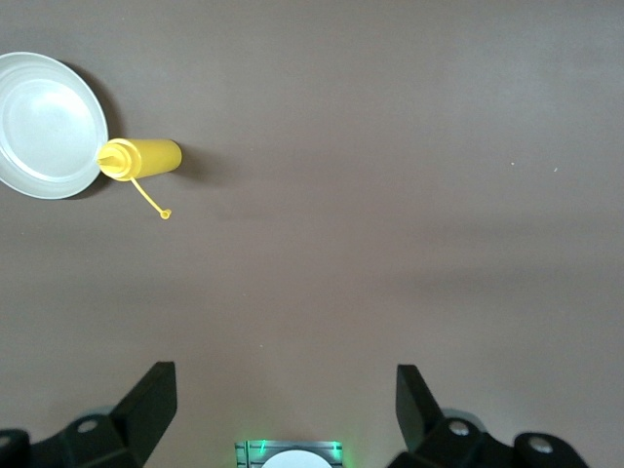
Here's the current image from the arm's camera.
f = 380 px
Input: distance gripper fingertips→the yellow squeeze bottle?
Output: Something like 0.35 metres.
